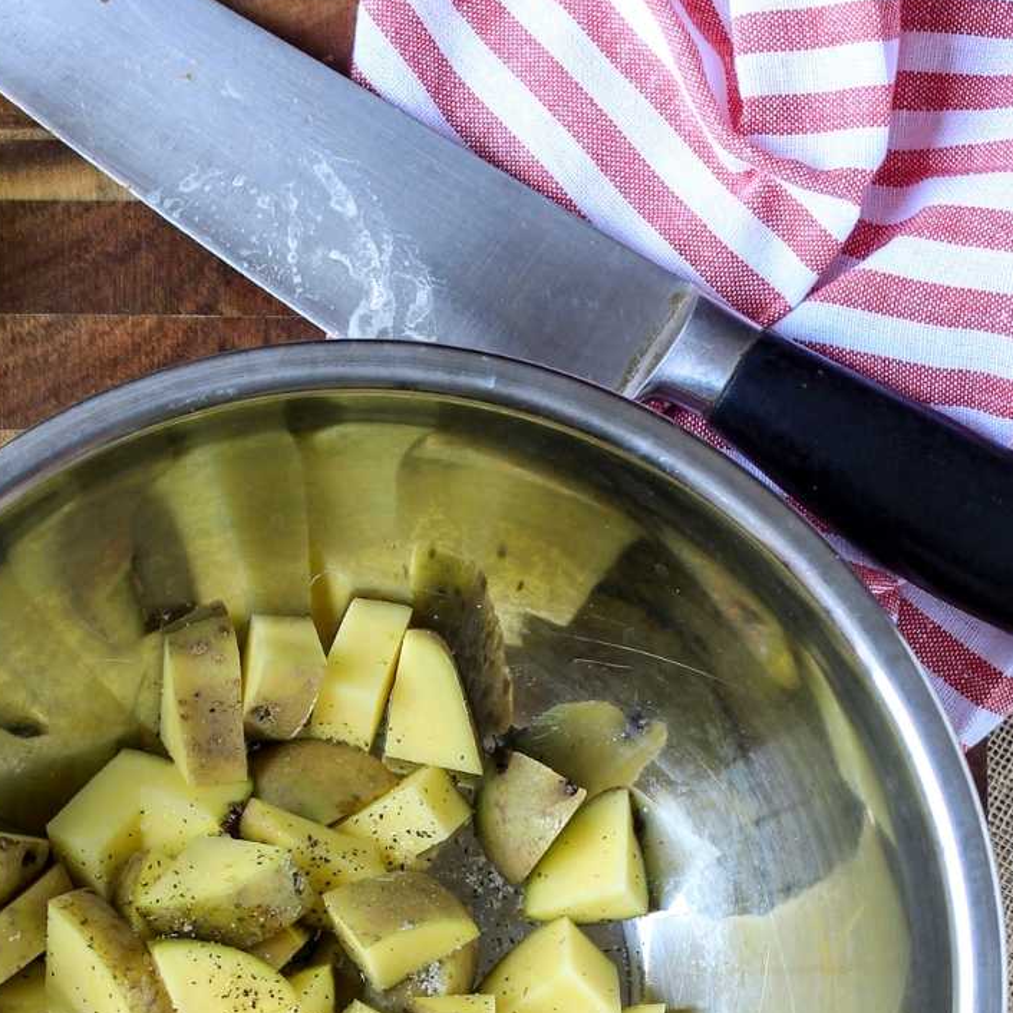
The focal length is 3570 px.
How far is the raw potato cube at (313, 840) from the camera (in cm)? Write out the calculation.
Opposite edges: (240, 820), (385, 874)
True span ~ 3.0 cm
Span in the image = sqrt((385 - 240)**2 + (874 - 820)**2) = 155 px
Depth = focal length * true span / span in the image = 3570 * 3.0 / 155 = 69.1 cm
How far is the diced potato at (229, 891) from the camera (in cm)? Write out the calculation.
Opposite edges: (135, 879), (309, 905)
True span ~ 3.3 cm
Span in the image = sqrt((309 - 135)**2 + (905 - 879)**2) = 176 px
Depth = focal length * true span / span in the image = 3570 * 3.3 / 176 = 66.9 cm
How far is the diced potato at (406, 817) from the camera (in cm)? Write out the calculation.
Opposite edges: (375, 849), (457, 782)
True span ~ 2.0 cm
Span in the image = sqrt((457 - 375)**2 + (849 - 782)**2) = 106 px
Depth = focal length * true span / span in the image = 3570 * 2.0 / 106 = 67.4 cm
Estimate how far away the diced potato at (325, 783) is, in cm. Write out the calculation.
Opposite edges: (255, 754), (380, 796)
True span ~ 2.5 cm
Span in the image = sqrt((380 - 255)**2 + (796 - 754)**2) = 132 px
Depth = focal length * true span / span in the image = 3570 * 2.5 / 132 = 67.6 cm
